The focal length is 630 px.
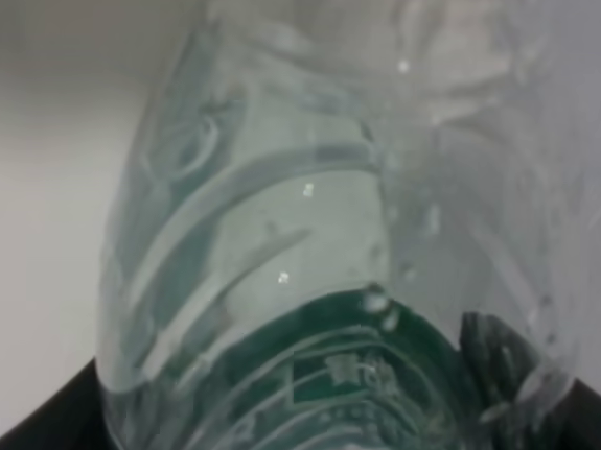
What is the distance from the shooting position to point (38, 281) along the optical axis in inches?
7.84

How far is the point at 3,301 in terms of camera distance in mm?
193

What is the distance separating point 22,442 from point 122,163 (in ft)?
0.436

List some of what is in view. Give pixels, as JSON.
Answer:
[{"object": "drink", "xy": [304, 229]}]

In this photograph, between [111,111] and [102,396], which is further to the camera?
[111,111]

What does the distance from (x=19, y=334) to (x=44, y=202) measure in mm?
47

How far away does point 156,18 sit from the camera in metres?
0.187

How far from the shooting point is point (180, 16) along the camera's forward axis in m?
0.193

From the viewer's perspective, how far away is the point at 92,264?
0.213 meters

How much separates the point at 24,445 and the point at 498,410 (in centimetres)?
6.7

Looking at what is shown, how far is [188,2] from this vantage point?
0.193 meters

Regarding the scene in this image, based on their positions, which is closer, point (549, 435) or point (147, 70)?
point (549, 435)

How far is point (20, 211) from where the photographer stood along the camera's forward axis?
18.2 centimetres

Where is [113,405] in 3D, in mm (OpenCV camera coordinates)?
(-28, 27, 93)

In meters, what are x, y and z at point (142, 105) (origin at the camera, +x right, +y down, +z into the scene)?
(-0.050, -0.038, 0.198)

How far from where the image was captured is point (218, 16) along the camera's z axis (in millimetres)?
205

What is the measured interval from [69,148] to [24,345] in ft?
0.227
